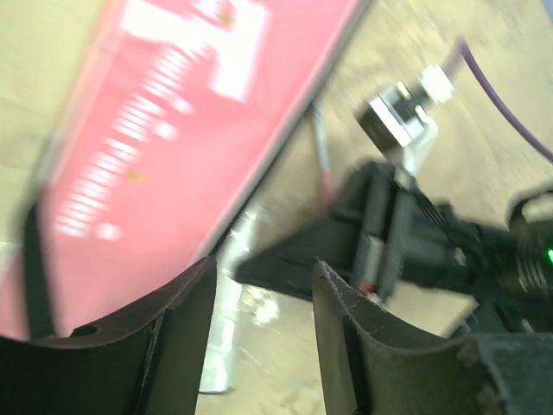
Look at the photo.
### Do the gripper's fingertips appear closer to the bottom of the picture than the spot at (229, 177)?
Yes.

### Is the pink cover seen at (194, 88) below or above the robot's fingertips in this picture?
Above.

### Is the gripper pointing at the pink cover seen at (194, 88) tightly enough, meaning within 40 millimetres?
no

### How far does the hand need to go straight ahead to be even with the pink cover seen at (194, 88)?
Approximately 16 centimetres.

